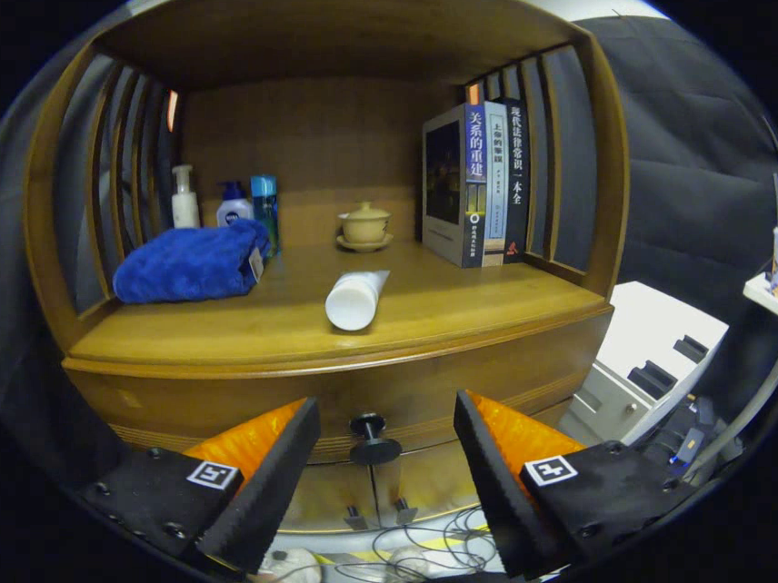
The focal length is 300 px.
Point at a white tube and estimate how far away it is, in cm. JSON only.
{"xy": [354, 298], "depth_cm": 21.9}
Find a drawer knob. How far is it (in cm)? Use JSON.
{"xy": [374, 439], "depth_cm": 19.2}
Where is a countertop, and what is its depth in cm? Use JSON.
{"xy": [433, 311], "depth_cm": 26.5}
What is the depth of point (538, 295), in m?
0.296
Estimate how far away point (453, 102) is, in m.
0.498
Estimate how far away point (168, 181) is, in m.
0.375
